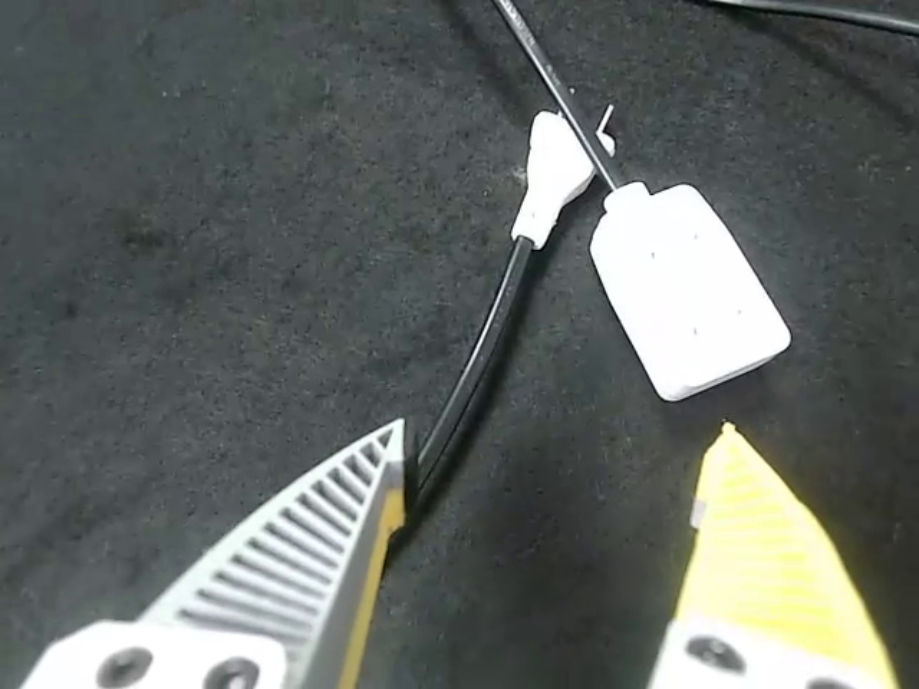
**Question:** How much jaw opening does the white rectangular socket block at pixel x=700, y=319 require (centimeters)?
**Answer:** About 3.2 centimeters.

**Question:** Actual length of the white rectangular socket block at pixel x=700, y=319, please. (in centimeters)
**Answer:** About 5.7 centimeters.

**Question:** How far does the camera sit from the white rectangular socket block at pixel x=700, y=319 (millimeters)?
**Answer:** About 153 millimeters.

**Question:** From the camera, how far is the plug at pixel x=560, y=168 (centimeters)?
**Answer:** About 18.1 centimeters.

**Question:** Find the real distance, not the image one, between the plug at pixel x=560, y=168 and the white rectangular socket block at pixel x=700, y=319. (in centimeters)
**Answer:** About 5.8 centimeters.

